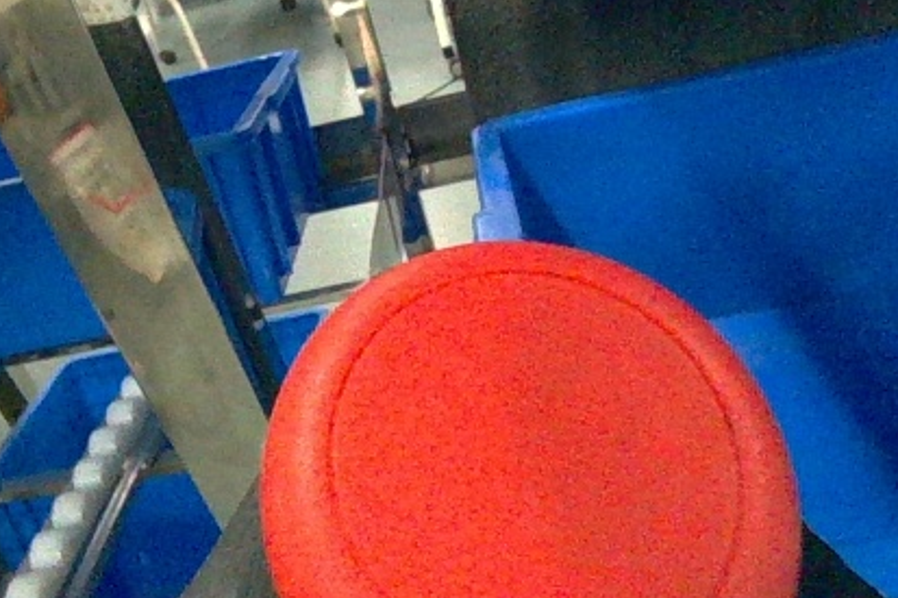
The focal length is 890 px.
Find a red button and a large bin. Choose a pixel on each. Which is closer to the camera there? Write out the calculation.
Red button: at (529, 477), depth ≈ 6.4 cm
Large bin: at (892, 340), depth ≈ 52.3 cm
Compare the depths: 6.4 < 52.3
Closer: red button
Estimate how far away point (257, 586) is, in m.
0.065
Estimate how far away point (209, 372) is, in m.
0.289
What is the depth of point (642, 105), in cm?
50.9
